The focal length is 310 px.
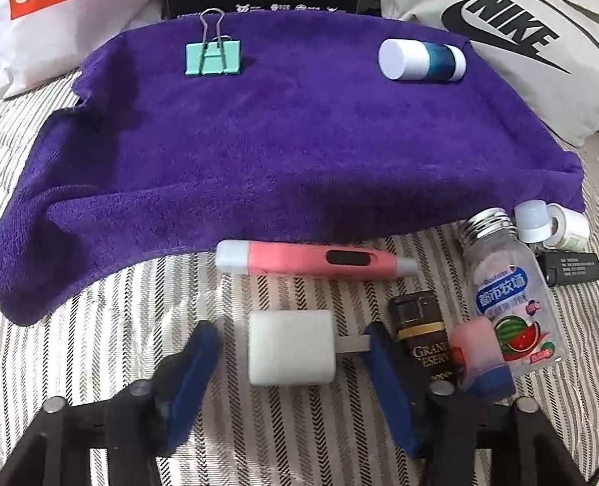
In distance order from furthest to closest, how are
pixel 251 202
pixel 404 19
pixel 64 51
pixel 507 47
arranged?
pixel 404 19 → pixel 507 47 → pixel 64 51 → pixel 251 202

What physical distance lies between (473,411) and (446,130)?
194mm

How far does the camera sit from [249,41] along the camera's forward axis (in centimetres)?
22.7

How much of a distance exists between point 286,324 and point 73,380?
0.10 m

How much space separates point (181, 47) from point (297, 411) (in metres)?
0.27

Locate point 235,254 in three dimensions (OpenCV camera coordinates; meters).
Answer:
(-0.026, 0.005, 0.125)

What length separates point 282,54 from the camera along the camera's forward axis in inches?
9.05

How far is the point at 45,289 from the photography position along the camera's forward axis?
0.11m

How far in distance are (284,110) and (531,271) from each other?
170 mm

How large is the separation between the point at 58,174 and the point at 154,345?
0.313 feet

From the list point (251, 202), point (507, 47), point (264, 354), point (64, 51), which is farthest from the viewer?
point (507, 47)

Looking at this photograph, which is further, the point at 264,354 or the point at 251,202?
the point at 251,202

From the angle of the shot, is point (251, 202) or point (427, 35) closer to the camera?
point (251, 202)

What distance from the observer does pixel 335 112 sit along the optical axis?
0.19 metres

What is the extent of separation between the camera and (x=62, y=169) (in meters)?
0.12

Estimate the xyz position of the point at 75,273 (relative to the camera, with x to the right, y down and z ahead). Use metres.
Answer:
(-0.107, 0.014, 0.120)

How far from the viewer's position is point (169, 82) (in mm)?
200

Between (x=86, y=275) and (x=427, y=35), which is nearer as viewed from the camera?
(x=86, y=275)

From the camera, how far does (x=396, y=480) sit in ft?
0.31

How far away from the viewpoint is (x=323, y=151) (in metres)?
0.17

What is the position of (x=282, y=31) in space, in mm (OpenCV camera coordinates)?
(-13, -187, 228)

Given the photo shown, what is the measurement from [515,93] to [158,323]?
308 mm

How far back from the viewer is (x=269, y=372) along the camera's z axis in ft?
0.31
